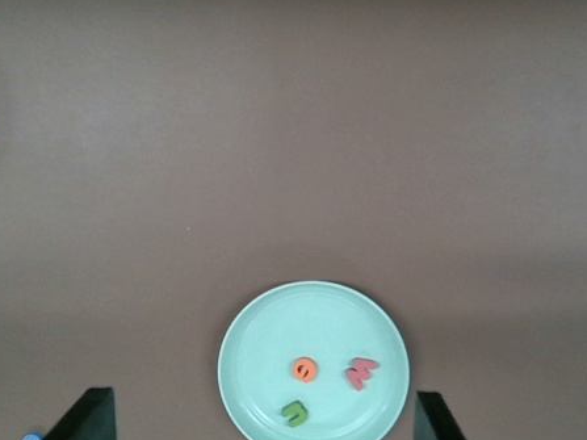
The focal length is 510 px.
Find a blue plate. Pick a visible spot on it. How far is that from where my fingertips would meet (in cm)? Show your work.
Where the fingertips would meet: at (269, 402), depth ≈ 16.4 cm
Blue plate: at (318, 422), depth ≈ 54.9 cm
Ahead = object depth - fingertip depth = 54.9 - 16.4 = 38.5 cm
Right of the fingertips ≈ 2.8 cm
Down from the fingertips ≈ 16.2 cm
Straight-line distance = sqrt(ahead^2 + right^2 + down^2) = sqrt(38.5^2 + 2.8^2 + 16.2^2) = 41.9 cm
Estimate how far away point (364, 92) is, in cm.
52.1
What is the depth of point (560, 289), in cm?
52.3
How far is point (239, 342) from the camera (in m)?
0.539
